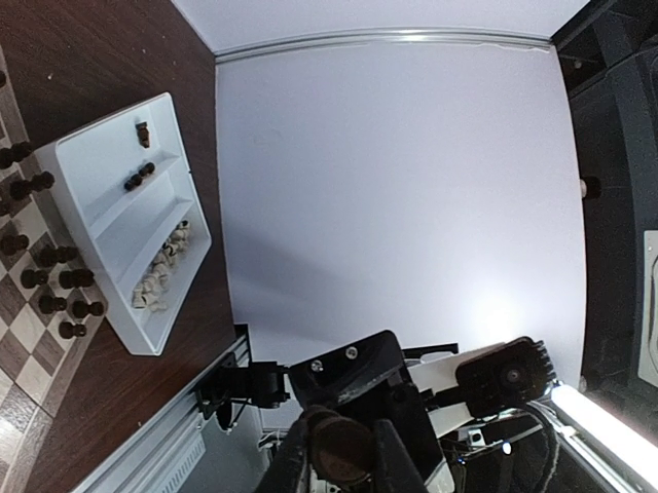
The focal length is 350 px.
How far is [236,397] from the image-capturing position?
59.3cm

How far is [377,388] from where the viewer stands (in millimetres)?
190

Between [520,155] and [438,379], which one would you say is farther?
[520,155]

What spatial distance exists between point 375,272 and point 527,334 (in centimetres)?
44.3

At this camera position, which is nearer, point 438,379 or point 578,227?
point 438,379

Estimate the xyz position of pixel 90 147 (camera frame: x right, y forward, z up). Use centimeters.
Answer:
(-28.6, 31.6, 12.6)

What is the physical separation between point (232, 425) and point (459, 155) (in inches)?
31.91

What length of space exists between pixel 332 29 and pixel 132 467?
3.208 ft

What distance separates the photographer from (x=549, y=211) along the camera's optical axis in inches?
31.32

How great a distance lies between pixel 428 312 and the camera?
2.692ft

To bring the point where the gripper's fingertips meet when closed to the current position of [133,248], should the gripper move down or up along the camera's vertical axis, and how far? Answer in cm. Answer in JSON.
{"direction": "up", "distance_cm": 6.4}

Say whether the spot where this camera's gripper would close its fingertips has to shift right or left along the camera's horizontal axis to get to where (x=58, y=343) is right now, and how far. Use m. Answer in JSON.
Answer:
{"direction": "left", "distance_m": 0.250}

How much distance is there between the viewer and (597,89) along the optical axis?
6.651 feet

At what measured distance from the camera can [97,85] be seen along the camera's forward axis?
12.62 inches

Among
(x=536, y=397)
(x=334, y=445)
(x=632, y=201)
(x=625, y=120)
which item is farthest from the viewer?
(x=632, y=201)

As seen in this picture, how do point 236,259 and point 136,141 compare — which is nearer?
point 136,141

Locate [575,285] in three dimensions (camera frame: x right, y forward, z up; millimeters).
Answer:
(647, 798, -78)

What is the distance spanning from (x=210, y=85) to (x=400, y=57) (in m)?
0.487

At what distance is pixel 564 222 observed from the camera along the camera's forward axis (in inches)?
31.28

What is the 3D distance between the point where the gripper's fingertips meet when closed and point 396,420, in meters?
0.101

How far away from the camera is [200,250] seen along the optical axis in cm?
55.6

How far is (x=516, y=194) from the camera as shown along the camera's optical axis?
798 millimetres

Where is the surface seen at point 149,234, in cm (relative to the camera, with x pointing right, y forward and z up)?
(-27.0, 44.3, 3.1)

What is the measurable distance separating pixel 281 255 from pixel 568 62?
3.094 meters

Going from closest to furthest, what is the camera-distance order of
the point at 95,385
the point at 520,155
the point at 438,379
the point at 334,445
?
the point at 334,445
the point at 438,379
the point at 95,385
the point at 520,155

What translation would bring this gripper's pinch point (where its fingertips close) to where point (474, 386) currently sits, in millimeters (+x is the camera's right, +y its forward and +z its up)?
(75, 82, -20)

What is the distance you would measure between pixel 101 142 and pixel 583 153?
3.179 meters
